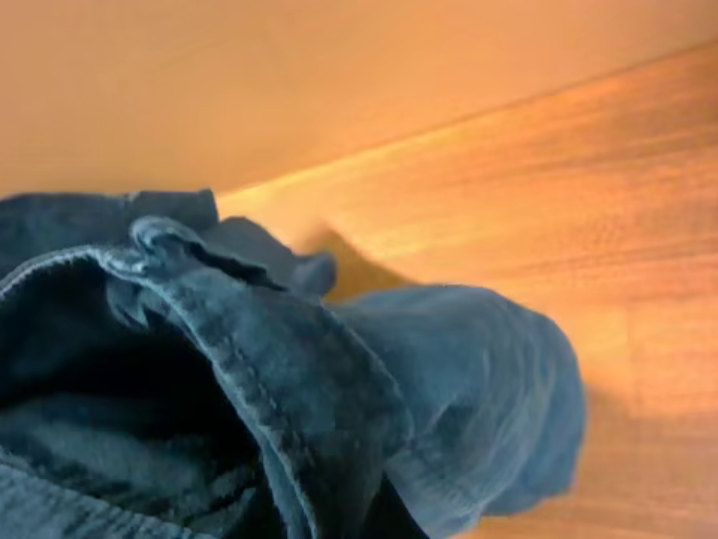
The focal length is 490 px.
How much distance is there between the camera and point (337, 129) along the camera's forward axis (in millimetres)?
667

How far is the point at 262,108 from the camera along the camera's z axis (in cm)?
62.8

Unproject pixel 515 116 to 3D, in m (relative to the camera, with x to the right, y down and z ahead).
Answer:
(0.197, -0.194, 0.622)

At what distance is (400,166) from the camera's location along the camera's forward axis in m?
0.666

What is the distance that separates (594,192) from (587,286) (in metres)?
0.111

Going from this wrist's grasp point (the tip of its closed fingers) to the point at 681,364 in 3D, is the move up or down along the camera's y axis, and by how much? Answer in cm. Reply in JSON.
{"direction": "down", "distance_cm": 5.0}

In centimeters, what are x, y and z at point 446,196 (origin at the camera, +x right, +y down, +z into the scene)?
(10.9, -9.1, 61.6)

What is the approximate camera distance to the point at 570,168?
0.564 metres

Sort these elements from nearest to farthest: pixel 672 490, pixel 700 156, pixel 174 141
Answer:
pixel 672 490 < pixel 700 156 < pixel 174 141

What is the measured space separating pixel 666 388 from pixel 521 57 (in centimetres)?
38.2

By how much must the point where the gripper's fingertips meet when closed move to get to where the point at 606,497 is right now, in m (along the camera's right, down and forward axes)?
(0.219, 0.163, 0.334)

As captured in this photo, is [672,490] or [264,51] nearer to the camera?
[672,490]

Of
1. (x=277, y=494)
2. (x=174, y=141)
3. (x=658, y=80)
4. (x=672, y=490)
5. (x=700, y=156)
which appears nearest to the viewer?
(x=277, y=494)

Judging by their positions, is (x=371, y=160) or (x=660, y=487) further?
(x=371, y=160)

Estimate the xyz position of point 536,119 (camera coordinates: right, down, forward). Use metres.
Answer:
(0.218, -0.186, 0.608)

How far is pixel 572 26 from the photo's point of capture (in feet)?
1.739

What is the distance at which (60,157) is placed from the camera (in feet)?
2.315

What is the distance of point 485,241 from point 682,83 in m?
0.275

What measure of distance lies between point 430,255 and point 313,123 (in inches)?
9.47

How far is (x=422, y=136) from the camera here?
67.0cm

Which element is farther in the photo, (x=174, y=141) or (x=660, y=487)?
(x=174, y=141)

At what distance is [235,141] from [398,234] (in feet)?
0.892

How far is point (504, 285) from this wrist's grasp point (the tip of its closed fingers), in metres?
0.476

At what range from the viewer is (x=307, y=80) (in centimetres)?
58.7

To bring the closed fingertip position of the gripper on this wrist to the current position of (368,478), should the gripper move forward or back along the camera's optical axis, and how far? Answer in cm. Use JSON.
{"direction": "back", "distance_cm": 2.4}

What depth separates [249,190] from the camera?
0.774 meters

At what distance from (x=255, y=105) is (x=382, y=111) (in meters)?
0.166
